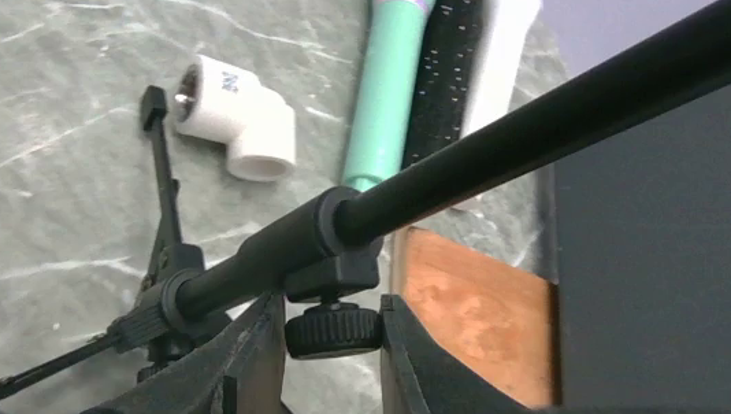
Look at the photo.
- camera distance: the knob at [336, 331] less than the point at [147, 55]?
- yes
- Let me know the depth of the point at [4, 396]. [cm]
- roughly 20.2 centimeters
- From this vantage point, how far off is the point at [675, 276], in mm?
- roughly 370 millimeters
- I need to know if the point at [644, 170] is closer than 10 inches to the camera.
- no
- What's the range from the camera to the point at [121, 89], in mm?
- roughly 279 millimeters
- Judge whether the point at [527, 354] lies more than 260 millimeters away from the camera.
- yes
